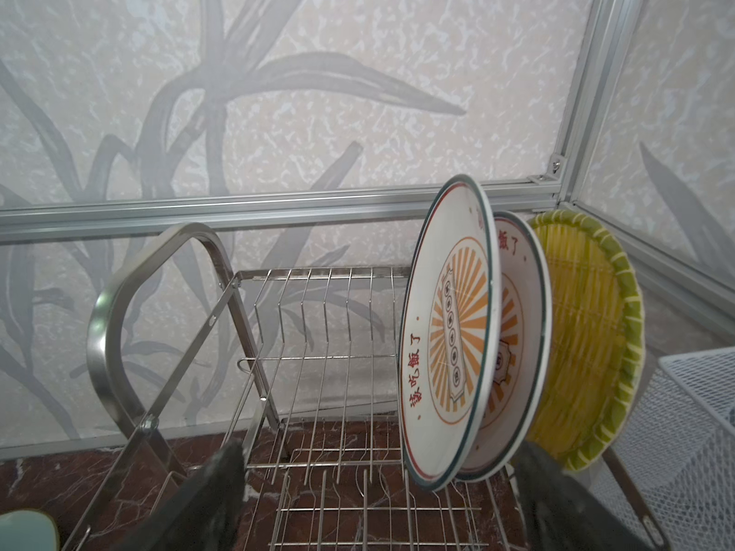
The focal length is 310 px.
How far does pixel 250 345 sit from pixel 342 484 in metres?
0.266

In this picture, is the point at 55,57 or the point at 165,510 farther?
the point at 55,57

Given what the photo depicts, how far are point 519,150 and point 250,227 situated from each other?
37.1 centimetres

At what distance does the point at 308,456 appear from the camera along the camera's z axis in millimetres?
520

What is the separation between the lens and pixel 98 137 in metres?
0.357

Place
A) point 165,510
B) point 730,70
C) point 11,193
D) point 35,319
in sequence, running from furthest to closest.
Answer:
point 35,319
point 11,193
point 730,70
point 165,510

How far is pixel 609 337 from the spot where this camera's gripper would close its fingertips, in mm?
156

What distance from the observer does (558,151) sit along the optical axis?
0.393 metres

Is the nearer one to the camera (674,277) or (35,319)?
(674,277)

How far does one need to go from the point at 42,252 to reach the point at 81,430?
349 mm

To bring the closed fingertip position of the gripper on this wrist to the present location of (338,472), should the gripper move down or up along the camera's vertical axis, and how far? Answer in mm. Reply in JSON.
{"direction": "down", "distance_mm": 232}

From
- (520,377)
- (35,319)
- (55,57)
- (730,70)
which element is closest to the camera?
(520,377)

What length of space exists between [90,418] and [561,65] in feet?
2.900

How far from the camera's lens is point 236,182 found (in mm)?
396

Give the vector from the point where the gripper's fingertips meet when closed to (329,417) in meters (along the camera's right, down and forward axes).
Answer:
(-0.072, 0.197, 0.485)

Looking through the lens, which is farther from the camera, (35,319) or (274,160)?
(35,319)

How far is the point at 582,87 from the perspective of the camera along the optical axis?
348 millimetres

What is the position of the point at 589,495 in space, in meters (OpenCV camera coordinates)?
(0.049, 0.046, 0.067)

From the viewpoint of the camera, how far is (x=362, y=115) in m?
0.369

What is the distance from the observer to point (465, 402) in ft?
0.606

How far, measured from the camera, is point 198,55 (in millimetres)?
328

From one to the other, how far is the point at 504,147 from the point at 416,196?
13.3 cm

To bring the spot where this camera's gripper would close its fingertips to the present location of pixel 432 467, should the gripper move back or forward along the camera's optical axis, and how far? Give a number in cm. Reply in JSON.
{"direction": "forward", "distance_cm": 9.8}

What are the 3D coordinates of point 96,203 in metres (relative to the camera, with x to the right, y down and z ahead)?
(-0.328, -0.082, 0.386)

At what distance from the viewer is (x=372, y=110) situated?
0.368m

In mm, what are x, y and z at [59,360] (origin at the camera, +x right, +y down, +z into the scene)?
(-485, 125, 501)

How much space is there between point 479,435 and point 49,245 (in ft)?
1.786
